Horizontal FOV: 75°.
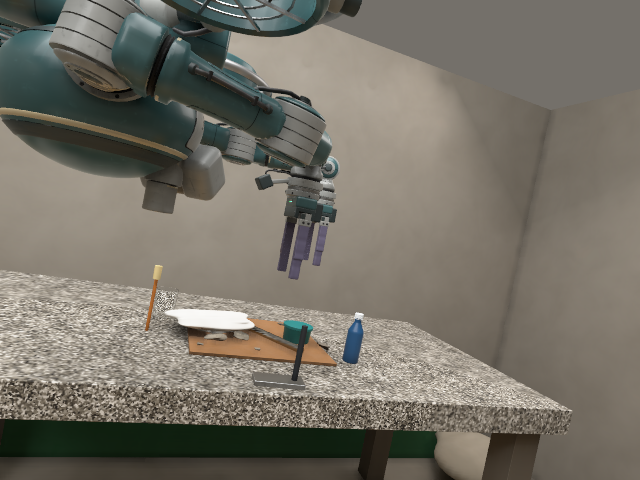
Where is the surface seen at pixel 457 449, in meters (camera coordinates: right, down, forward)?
(0.750, 1.142, 2.277)

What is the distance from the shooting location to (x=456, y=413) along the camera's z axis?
117.1 cm

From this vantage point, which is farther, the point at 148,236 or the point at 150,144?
the point at 148,236

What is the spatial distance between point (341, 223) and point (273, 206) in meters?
0.413

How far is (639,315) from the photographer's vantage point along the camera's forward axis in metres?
2.090

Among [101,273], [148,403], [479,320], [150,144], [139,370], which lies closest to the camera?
[150,144]

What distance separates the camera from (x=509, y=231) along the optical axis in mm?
2823

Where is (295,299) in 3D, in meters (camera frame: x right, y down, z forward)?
(-0.140, 0.339, 2.379)

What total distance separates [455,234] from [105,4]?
2.519 meters

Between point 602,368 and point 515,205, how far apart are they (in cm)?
111.1

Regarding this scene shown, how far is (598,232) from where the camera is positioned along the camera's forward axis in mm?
2368

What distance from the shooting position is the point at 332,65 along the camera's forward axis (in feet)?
7.611

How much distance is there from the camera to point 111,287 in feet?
5.603

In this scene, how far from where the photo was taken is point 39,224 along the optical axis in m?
1.942

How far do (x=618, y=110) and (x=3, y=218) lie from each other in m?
3.243

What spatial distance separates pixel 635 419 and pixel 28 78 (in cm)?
264.2

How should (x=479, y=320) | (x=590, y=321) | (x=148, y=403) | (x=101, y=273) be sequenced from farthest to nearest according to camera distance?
(x=479, y=320), (x=590, y=321), (x=101, y=273), (x=148, y=403)

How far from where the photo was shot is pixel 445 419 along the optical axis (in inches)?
45.69

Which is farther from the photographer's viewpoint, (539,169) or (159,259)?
(539,169)

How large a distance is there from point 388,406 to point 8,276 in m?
1.452

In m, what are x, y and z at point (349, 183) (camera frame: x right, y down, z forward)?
(0.171, -0.327, 2.418)

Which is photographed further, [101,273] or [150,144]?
[101,273]

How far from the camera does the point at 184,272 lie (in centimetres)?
217.0
